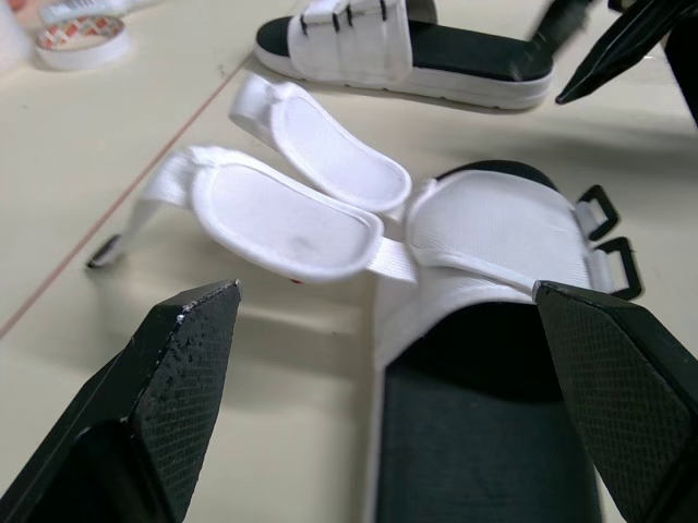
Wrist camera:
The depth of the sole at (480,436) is 16 centimeters.
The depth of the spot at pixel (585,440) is 8 centimeters.
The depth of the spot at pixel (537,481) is 16 centimeters.
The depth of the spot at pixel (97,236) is 26 centimeters.
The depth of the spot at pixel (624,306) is 7 centimeters.
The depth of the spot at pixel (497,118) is 35 centimeters.
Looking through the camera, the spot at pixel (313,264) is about 16 centimeters away.
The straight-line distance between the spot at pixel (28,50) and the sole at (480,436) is 55 centimeters.
